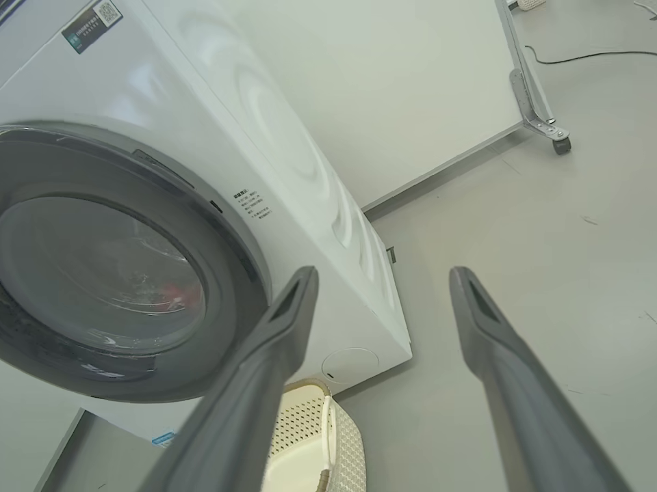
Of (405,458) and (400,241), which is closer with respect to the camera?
(405,458)

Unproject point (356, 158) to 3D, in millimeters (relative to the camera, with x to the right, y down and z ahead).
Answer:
(89, -272, 1061)

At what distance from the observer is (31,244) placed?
1.751ft

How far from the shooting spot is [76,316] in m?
0.603

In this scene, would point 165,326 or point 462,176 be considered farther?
point 462,176

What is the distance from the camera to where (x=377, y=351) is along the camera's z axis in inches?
24.73

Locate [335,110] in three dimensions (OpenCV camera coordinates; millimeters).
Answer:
(23, -383, 986)

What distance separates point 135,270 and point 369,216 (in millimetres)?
840

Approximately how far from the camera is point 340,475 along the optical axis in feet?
1.508

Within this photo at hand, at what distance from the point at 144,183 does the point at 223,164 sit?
89 mm

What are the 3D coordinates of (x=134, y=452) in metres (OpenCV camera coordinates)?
(-0.564, 0.600, 1.001)

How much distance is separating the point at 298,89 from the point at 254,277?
0.670m

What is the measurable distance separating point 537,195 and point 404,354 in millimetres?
559

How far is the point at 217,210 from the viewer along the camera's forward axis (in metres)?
0.439

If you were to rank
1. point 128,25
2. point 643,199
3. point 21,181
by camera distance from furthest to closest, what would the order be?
point 643,199, point 21,181, point 128,25

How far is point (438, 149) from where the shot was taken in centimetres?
104.5

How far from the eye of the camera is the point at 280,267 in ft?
1.705

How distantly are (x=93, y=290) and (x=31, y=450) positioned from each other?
0.878 m

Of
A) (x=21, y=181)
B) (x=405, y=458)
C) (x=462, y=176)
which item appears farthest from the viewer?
(x=462, y=176)

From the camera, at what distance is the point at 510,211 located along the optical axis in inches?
33.55

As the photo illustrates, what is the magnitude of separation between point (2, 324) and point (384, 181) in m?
0.937

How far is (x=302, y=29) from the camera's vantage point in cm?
88.2
